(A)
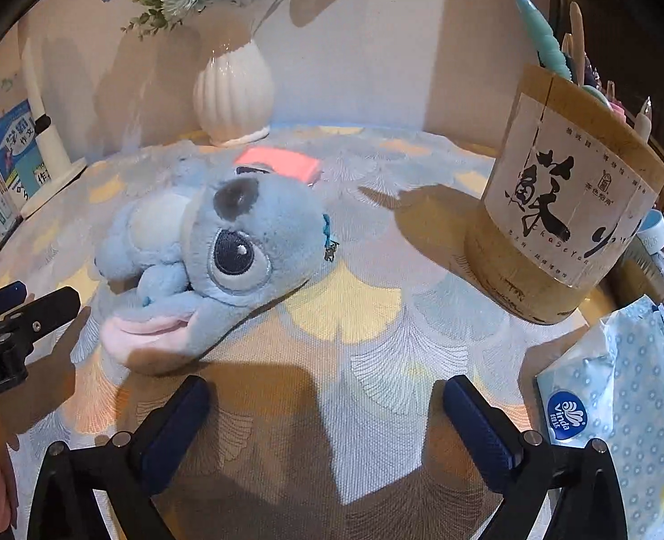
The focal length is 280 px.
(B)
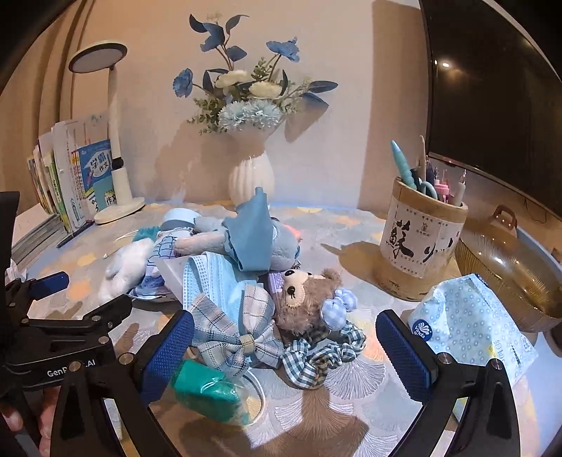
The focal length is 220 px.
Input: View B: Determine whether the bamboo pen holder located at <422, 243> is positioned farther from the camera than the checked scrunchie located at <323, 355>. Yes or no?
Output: yes
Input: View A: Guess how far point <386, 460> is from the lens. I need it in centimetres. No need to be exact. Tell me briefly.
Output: Close to 9 centimeters.
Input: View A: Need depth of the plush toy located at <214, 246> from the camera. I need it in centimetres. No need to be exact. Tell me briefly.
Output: 10 centimeters.
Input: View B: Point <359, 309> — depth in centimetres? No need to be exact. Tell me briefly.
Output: Close to 21 centimeters.
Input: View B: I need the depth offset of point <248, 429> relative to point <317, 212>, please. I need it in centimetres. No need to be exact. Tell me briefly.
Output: Just about -29 centimeters.
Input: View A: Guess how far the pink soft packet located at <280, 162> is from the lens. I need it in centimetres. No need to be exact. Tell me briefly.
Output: 20 centimeters from the camera.
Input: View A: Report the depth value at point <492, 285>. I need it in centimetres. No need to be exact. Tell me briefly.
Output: Roughly 14 centimeters from the viewpoint.
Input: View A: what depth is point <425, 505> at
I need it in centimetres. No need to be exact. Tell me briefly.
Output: Point <425, 505> sits about 7 centimeters away.
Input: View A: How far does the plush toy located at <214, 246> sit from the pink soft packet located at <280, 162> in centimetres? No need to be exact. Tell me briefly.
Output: That's roughly 12 centimeters.
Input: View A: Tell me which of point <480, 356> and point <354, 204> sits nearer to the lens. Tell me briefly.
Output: The nearer one is point <480, 356>.
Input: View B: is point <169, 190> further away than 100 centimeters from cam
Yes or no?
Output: no
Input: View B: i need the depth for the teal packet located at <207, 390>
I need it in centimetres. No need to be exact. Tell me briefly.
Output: About 10 centimeters from the camera.
